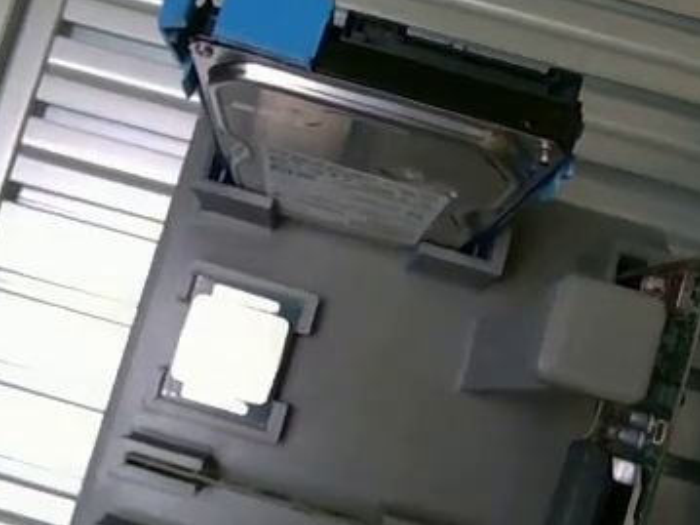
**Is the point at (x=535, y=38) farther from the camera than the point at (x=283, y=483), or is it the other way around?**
The point at (x=535, y=38) is further.

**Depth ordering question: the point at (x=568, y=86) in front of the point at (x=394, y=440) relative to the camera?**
yes

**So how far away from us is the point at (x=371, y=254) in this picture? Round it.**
13 inches or so.

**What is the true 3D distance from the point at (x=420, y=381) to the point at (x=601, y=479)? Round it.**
It's about 4 inches.

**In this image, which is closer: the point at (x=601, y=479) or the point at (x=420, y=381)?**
Looks like the point at (x=601, y=479).

